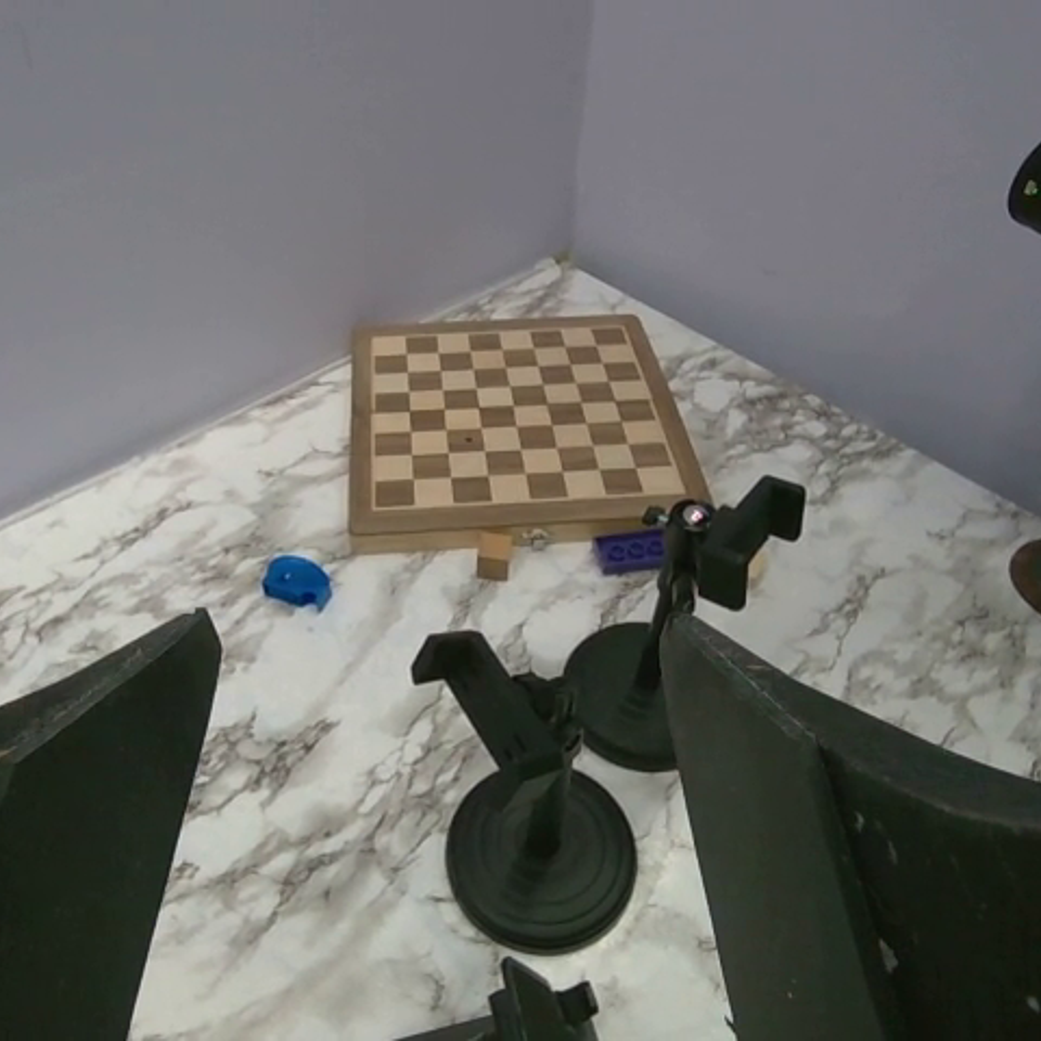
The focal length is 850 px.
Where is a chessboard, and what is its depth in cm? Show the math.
Pixel: (534, 428)
Endpoints: (351, 441), (682, 422)
Apparent size = sqrt((682 - 351)^2 + (441 - 422)^2) = 332 px
Actual size ≈ 28.9 cm
Depth = focal length * actual size / apparent size = 850 * 28.9 / 332 = 74.0 cm
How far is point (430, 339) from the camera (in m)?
0.832
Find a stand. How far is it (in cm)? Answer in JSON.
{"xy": [543, 851], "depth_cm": 48.4}
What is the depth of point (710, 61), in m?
0.778
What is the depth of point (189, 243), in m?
0.680
